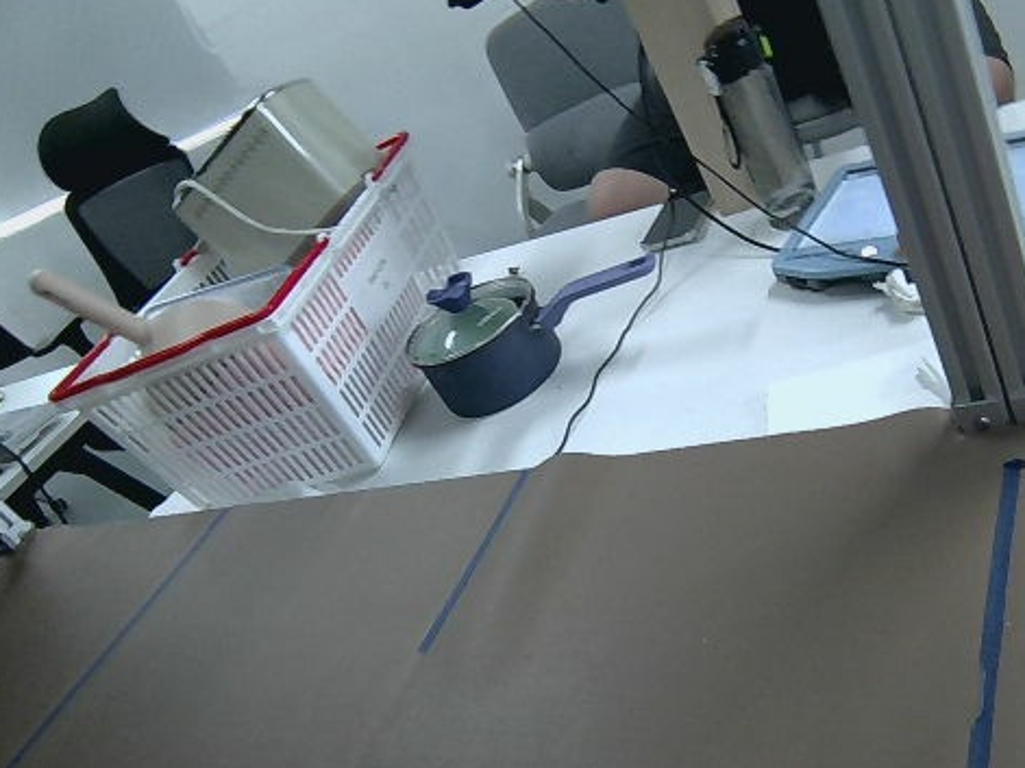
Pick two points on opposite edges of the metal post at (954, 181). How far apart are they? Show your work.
Physical span ≈ 6.0 cm
Opposite edges: (891, 202), (1007, 164)
Apparent span = sqrt((1007 - 891)^2 + (202 - 164)^2) = 122 px
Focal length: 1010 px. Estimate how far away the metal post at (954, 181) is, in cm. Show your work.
Distance from the camera = focal length * physical span / apparent span = 1010 * 6.0 / 122 = 49.7 cm
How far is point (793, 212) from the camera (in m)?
1.195
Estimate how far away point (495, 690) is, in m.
0.658
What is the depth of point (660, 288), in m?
1.236
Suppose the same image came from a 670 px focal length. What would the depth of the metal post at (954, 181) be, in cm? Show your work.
Distance from the camera = focal length * physical span / apparent span = 670 * 6.0 / 122 = 33.0 cm
